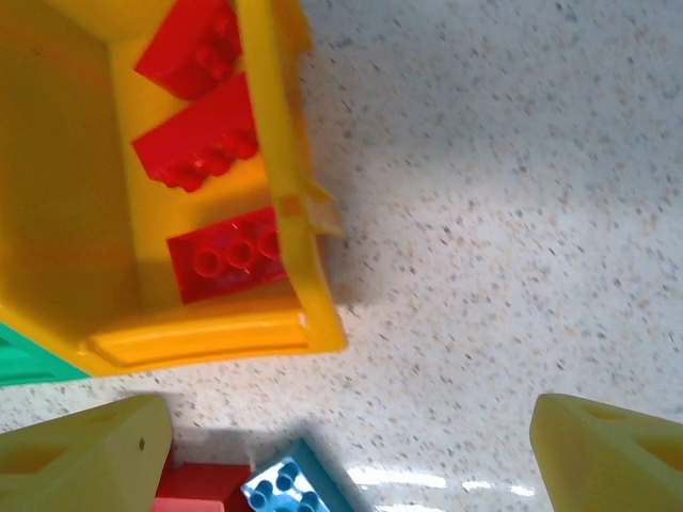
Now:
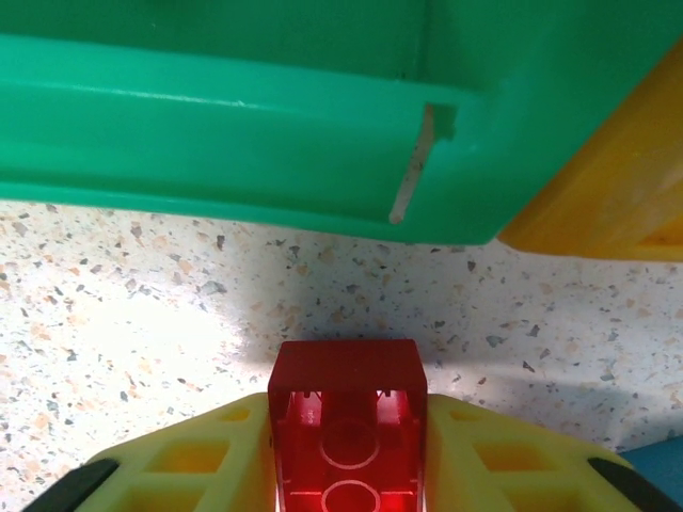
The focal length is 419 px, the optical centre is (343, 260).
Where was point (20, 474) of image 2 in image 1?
out of view
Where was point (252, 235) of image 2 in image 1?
[73, 384]
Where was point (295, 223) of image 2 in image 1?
[38, 382]
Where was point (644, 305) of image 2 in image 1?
[233, 384]
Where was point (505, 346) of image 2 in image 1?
[183, 416]
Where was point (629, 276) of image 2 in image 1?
[220, 372]
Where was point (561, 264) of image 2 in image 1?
[191, 372]
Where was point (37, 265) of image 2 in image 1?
out of view
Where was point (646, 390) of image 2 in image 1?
[253, 427]
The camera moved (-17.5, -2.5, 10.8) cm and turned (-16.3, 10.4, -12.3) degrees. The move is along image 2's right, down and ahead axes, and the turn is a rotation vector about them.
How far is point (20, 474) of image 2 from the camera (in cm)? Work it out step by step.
Same point in image 1: out of view, so can't triangulate
Depth ≈ 12.1 cm
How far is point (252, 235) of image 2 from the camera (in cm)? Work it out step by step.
Same point in image 1: (73, 384)
Lens distortion: small
With the camera's turn undone = (73, 384) rotated by (16.3, -10.4, 12.3) degrees = (-52, 195)
Parallax in x = -52 - 252 = -304 px
Pixels from centre = -52 - 343 = -395 px
Depth = (focal length × move right - pixels from centre × move ahead) / parallax = (419 × (-17.5) - (-395) × 10.8) / (-304) = (-7332.5 - (-4266)) / (-304) = -3066.5 / (-304) = 10.1 cm
